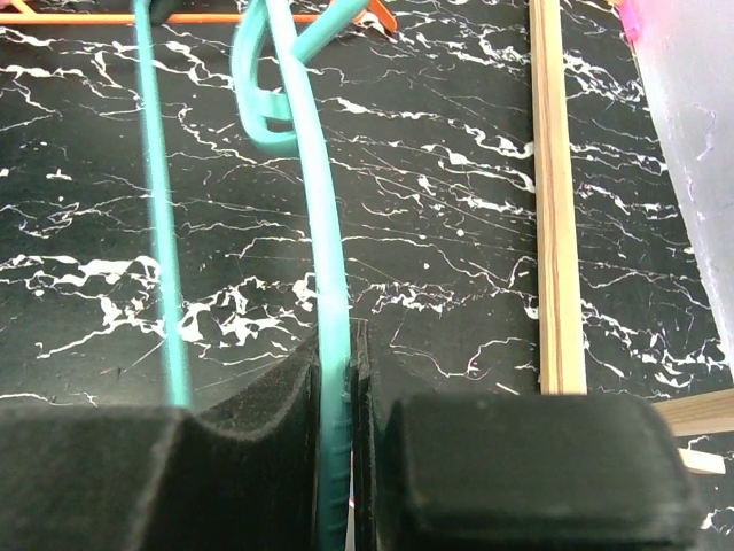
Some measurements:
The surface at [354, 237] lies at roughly 36.3 cm from the camera.
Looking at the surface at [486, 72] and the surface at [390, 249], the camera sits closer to the surface at [390, 249].
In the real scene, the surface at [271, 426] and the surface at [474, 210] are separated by 36.7 cm, point to point.
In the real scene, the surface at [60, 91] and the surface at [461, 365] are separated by 38.0 cm, point to point.
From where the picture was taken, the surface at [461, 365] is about 34.0 cm away.
